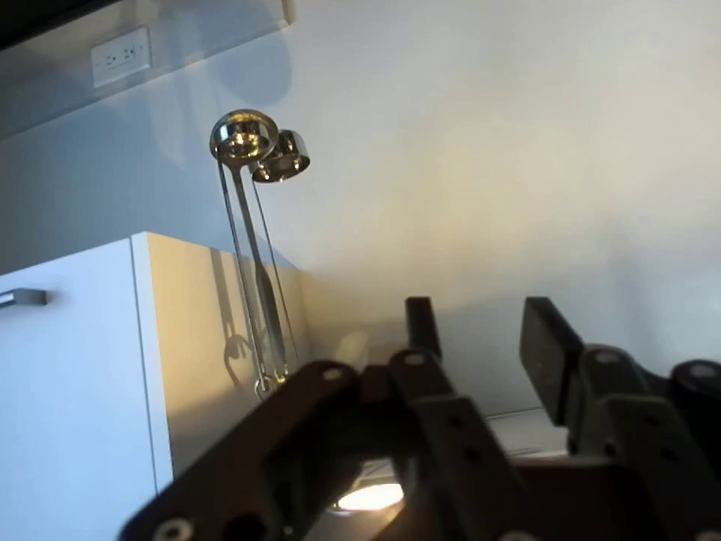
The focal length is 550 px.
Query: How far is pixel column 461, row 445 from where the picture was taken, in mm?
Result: Estimated at 90 millimetres.
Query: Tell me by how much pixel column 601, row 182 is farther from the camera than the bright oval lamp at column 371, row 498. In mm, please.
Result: Pixel column 601, row 182 is 371 millimetres farther back.
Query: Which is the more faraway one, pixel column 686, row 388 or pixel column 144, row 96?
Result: It's pixel column 144, row 96.
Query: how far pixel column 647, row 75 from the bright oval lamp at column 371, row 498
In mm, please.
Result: Somewhere around 663 millimetres.
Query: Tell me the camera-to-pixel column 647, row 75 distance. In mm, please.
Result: Roughly 721 millimetres.
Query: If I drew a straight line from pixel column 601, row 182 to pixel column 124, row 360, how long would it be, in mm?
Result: I'd say 609 millimetres.
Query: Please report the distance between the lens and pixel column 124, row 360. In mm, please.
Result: Estimated at 524 millimetres.
